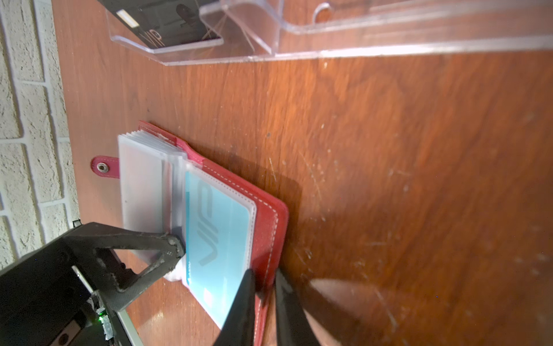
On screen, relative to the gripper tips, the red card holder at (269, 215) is higher.
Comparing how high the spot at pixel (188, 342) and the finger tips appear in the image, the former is lower.
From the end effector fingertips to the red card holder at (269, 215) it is 34 millimeters.
